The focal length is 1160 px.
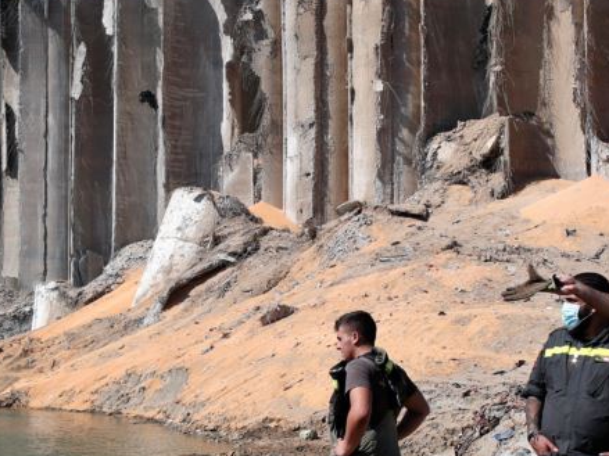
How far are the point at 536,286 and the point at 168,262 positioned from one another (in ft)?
88.7

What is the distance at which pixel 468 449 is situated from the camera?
10622 millimetres

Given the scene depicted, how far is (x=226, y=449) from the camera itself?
15.1 m

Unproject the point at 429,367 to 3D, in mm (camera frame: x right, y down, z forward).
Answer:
(1674, 1884, 15638)

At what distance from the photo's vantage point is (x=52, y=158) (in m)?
45.7

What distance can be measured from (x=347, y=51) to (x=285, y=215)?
554 centimetres

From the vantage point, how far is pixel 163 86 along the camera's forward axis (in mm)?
42193

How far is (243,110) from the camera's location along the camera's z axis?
132 feet

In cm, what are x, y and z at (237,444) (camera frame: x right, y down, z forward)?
(-89, 287, 1539)

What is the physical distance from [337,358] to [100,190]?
2961 centimetres

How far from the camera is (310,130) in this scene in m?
35.7

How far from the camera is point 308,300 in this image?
877 inches

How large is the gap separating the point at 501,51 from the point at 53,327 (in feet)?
50.2

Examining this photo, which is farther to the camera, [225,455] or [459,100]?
[459,100]

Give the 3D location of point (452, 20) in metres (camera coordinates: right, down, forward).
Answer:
(4.06, -5.70, 32.10)

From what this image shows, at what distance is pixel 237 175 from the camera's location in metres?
39.8

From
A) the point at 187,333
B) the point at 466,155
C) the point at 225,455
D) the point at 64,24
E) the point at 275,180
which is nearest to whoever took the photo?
the point at 225,455

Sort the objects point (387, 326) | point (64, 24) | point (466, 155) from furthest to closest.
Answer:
point (64, 24) > point (466, 155) > point (387, 326)

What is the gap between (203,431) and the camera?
56.3ft

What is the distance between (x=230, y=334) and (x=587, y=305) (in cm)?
1741

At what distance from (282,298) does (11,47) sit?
29557 millimetres

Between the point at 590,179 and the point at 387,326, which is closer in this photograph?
the point at 387,326

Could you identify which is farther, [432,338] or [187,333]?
[187,333]
